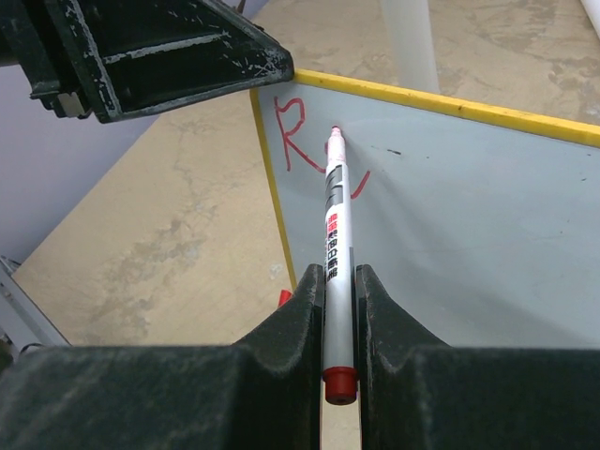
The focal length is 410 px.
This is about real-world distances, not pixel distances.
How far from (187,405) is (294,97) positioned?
196 mm

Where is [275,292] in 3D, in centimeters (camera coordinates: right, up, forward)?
(-2.3, -6.5, 39.2)

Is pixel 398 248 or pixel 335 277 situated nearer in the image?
pixel 335 277

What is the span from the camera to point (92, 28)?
162mm

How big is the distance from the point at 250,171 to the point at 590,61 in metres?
0.382

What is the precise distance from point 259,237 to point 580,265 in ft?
1.065

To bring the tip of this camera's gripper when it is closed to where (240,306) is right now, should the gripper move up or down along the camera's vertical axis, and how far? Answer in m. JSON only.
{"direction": "down", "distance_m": 0.050}

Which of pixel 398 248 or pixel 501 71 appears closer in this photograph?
pixel 398 248

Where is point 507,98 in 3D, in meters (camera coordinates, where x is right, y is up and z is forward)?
(0.214, 0.130, 0.398)

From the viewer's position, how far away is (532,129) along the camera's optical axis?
13.4cm

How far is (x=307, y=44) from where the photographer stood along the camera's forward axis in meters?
0.578

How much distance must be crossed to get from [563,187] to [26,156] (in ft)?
1.967

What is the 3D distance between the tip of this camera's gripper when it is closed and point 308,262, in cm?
13.8

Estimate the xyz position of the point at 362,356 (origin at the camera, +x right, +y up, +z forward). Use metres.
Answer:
(0.017, -0.036, 0.109)

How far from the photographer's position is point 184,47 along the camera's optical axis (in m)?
0.179

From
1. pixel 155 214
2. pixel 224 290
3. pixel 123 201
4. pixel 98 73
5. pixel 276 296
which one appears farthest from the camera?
pixel 123 201

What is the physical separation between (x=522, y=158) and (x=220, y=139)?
17.70 inches

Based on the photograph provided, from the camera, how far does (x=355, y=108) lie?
187 millimetres

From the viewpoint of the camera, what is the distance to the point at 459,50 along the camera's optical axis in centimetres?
46.0

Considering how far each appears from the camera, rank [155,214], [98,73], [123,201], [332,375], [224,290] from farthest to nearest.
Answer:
[123,201] → [155,214] → [224,290] → [98,73] → [332,375]

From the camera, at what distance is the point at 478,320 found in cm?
20.3

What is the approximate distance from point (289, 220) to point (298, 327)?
18.4 cm

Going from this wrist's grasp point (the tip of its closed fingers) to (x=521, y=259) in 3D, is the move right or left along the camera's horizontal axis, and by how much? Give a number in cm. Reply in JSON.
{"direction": "right", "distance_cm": 8.0}

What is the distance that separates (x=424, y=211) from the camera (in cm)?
18.9

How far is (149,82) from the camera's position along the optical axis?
7.13 inches

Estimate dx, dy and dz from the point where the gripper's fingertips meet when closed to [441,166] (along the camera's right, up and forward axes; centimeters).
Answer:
(4.6, 5.4, 2.3)

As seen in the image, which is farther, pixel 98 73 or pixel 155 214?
pixel 155 214
